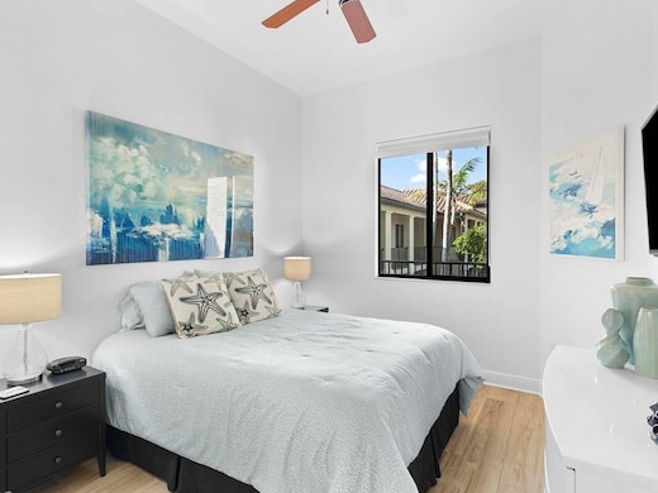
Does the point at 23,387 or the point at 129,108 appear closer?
the point at 23,387

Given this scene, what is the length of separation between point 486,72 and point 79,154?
10.9ft

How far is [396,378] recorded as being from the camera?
184cm

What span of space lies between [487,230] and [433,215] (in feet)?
1.88

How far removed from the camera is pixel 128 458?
2.26 metres

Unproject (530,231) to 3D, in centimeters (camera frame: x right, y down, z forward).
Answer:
(174, -13, 329)

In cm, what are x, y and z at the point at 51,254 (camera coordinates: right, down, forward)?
(-165, 5, 229)

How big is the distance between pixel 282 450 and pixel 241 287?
1589mm

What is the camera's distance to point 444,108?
3.67 metres

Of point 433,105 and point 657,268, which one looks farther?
point 433,105

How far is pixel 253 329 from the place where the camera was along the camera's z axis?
2.70 metres

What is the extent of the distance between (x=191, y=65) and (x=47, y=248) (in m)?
1.85

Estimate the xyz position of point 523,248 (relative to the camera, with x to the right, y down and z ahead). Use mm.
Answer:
(1693, 15, 3334)

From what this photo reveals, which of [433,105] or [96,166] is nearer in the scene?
[96,166]

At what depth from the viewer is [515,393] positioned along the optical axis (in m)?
3.29

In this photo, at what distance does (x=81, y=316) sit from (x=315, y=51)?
9.32ft

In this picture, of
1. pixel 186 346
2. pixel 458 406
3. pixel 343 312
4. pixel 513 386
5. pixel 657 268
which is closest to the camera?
pixel 657 268

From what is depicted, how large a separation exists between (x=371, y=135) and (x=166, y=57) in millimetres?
2070

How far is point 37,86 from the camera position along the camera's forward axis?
224 centimetres

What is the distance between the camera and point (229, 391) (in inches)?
72.3

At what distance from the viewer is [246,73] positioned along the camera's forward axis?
3753 millimetres

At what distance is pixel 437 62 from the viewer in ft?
12.1

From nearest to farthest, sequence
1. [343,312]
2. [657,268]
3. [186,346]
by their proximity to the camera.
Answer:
[657,268], [186,346], [343,312]
